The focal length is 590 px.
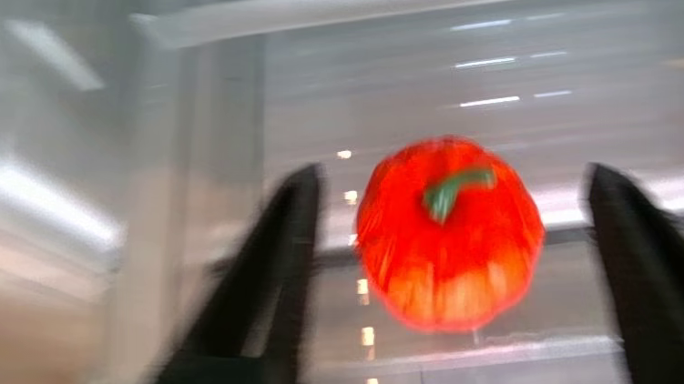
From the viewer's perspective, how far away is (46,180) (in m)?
0.281

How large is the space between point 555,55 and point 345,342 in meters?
0.191

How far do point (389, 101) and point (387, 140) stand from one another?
21 millimetres

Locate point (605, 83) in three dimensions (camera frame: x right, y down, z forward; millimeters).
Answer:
(134, -56, 288)

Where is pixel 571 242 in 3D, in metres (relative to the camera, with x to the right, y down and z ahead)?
(0.130, 0.028, 0.324)

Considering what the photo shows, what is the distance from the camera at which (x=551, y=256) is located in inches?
12.71

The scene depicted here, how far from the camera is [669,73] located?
281 mm

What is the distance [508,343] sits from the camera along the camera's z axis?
31.3 centimetres

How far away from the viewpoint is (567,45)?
28.9cm

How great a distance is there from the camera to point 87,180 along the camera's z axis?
295mm

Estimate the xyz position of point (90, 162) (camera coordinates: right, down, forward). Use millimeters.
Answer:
(-116, -14, 291)

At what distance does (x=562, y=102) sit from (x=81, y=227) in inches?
9.76

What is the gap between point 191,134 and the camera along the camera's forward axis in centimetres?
31.0

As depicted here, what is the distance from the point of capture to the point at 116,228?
317 mm

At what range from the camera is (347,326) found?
33.4cm

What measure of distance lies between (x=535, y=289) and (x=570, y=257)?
2.8 cm
